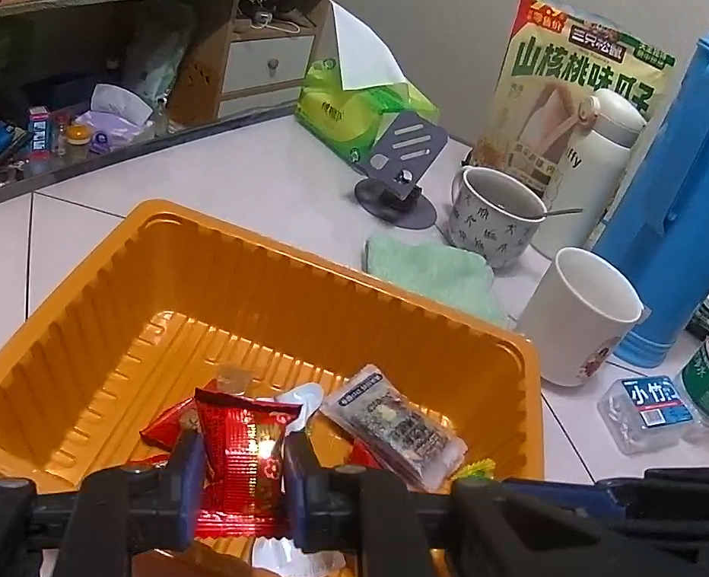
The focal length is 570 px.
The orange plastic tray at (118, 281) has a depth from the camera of 12.2 in.
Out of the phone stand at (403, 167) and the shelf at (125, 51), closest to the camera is the phone stand.
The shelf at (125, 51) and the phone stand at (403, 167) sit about 38.4 in from each other.
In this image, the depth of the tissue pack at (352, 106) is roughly 23.3 in.
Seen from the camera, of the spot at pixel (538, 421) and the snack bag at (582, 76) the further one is the snack bag at (582, 76).
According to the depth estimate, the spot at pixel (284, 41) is 47.6 in from the camera.
